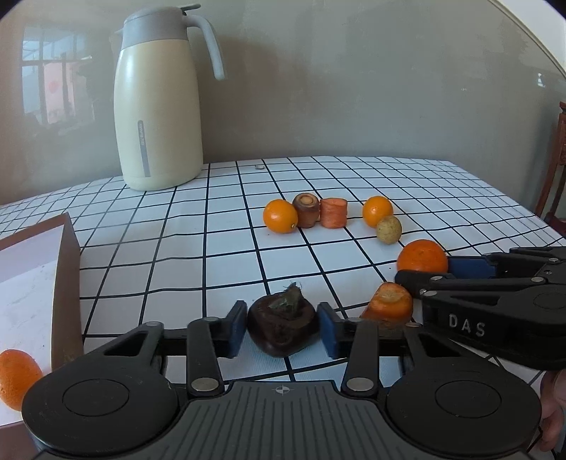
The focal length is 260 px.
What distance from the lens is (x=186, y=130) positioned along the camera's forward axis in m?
0.33

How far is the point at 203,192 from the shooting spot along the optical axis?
34.3cm

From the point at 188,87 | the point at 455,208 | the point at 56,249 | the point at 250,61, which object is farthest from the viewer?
the point at 250,61

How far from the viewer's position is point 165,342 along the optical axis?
0.09 meters

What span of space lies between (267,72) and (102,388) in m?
0.49

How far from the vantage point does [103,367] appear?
0.191ft

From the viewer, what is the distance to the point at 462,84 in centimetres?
46.5

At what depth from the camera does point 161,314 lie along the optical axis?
17.1 centimetres

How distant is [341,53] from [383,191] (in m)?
0.29

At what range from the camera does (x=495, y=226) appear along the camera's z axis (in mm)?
296

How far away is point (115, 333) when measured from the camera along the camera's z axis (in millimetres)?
151

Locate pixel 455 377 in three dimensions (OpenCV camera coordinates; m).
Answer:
(0.048, 0.037, 0.055)

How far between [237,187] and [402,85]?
427 millimetres

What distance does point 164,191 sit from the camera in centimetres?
34.4

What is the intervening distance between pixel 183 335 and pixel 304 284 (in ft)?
0.41

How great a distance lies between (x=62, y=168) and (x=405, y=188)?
0.65m

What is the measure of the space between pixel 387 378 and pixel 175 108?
0.37m

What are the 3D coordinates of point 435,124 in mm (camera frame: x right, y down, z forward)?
(370, -292, 518)

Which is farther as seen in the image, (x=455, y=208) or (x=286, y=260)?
(x=455, y=208)

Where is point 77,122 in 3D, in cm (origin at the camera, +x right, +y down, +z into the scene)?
(-39.4, -23.4, 35.0)

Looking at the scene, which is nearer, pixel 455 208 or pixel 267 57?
pixel 455 208

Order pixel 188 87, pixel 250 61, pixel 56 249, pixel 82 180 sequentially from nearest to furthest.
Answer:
pixel 56 249 < pixel 188 87 < pixel 250 61 < pixel 82 180

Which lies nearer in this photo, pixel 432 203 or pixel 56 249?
pixel 56 249
